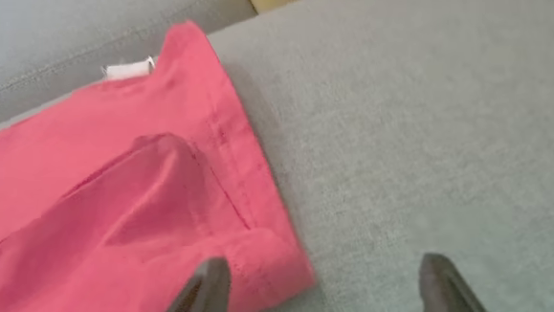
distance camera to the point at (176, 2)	53.6 cm
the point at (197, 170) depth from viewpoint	19.3 cm
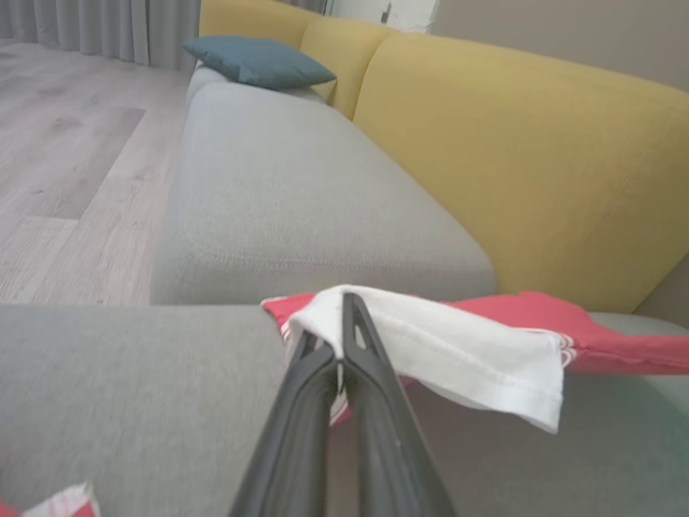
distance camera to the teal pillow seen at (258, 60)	135.0 cm
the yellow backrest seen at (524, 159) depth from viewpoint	65.3 cm
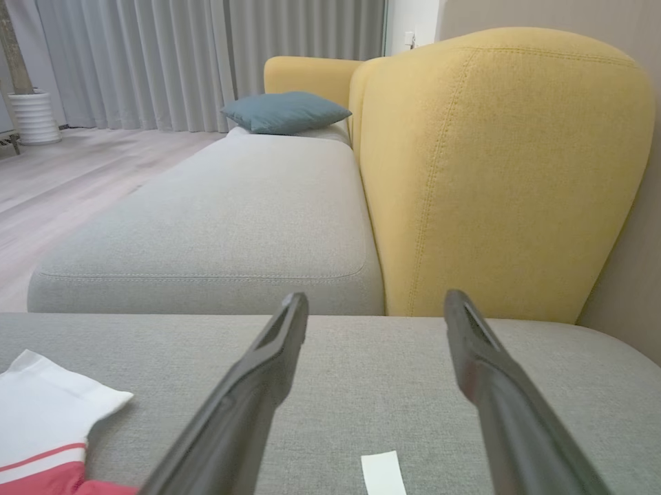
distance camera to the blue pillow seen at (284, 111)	154.6 cm
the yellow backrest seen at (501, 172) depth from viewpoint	38.4 cm
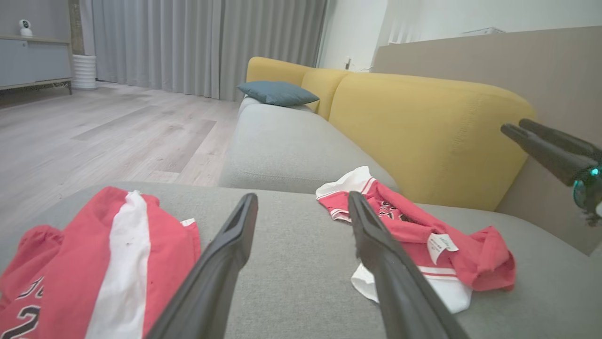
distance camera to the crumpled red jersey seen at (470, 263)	27.7 cm
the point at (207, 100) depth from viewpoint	314.9 cm
